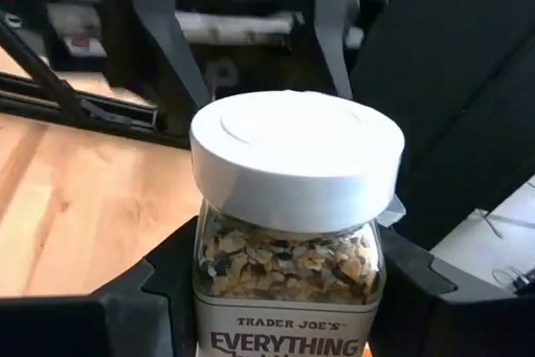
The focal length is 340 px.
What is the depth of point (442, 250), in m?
2.141
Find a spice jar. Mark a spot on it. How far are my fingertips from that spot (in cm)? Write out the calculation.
Where the fingertips would meet: at (276, 227), depth ≈ 10.9 cm
Spice jar: at (296, 151), depth ≈ 6.3 cm
Forward = object depth − fingertip depth = 6.3 − 10.9 = -4.6 cm
Right of the fingertips ≈ -0.1 cm
Down from the fingertips ≈ -2.2 cm
Distance = √(forward² + right² + down²) = √((-4.6)² + (-0.1)² + (-2.2)²) = 5.1 cm
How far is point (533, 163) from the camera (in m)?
2.328
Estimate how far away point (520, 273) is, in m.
2.279
